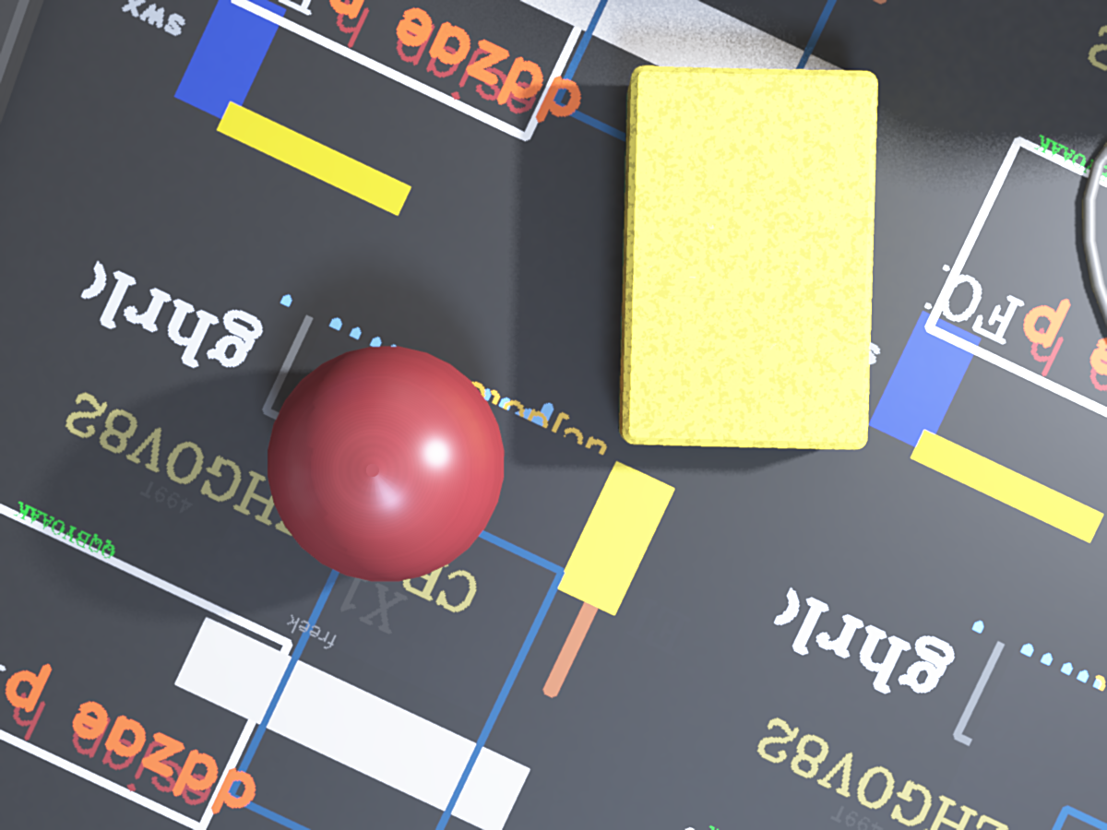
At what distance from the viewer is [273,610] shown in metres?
0.46

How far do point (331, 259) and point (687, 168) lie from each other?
0.11m

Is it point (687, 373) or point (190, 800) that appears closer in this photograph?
point (687, 373)

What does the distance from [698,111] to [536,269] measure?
70 mm

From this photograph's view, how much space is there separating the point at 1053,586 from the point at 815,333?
114mm

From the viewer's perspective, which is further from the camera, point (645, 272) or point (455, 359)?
point (455, 359)

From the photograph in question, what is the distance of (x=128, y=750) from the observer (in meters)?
0.46

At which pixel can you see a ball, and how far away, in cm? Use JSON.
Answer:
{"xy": [386, 463], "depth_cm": 39.3}

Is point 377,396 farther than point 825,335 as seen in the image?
No

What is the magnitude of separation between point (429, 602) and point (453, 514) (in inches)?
2.61

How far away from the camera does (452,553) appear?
41.5cm

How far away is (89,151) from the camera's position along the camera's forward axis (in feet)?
1.50

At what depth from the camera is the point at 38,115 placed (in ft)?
1.50

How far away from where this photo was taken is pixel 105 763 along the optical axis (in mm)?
461

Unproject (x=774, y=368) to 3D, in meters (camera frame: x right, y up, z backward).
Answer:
(0.063, 0.013, -0.429)

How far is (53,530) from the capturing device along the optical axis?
18.10 inches

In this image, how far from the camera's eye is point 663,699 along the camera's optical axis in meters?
0.46

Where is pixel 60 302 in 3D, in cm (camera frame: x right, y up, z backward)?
(-15.0, 3.4, -45.8)
